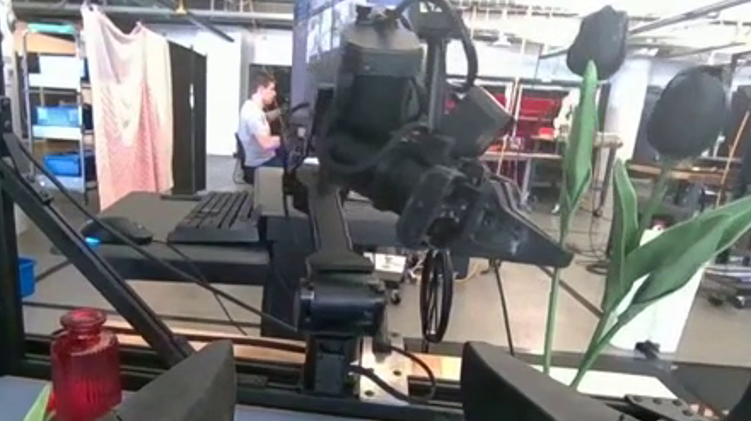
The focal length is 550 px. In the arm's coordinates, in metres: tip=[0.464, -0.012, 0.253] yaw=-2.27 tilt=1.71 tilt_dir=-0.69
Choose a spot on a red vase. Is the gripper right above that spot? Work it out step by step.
Red vase: pixel (84, 341)
Going straight down, the gripper lands: below the image
Offset right in the image ~ -0.173 m
Offset up in the image ~ 0.307 m
Image right, in the arm's axes = (cos(yaw), sin(yaw)) = (cos(-2.27), sin(-2.27)) = (-0.644, -0.765)
Image up, in the arm's axes = (-sin(yaw), cos(yaw)) = (0.765, -0.644)
Move = offset right * image right + offset up * image up = -0.173 * (-0.644, -0.765) + 0.307 * (0.765, -0.644) = (0.346, -0.065) m
Goal = tip + move = (0.464, -0.012) + (0.346, -0.065) = (0.810, -0.077) m
Distance to move = sqrt(0.346**2 + (-0.065)**2) = 0.352 m
Lined up (within 0.02 m)? 0.352 >= 0.02, so no
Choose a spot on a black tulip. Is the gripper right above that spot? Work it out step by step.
Black tulip: pixel (692, 103)
Going straight down, the gripper lands: below the image
Offset right in the image ~ 0.176 m
Offset up in the image ~ 0.177 m
Image right, in the arm's axes = (cos(yaw), sin(yaw)) = (cos(-2.27), sin(-2.27)) = (-0.644, -0.765)
Image up, in the arm's axes = (-sin(yaw), cos(yaw)) = (0.765, -0.644)
Move = offset right * image right + offset up * image up = 0.176 * (-0.644, -0.765) + 0.177 * (0.765, -0.644) = (0.022, -0.249) m
Goal = tip + move = (0.464, -0.012) + (0.022, -0.249) = (0.486, -0.261) m
Distance to move = sqrt(0.022**2 + (-0.249)**2) = 0.250 m
Lined up (within 0.02 m)? 0.250 >= 0.02, so no
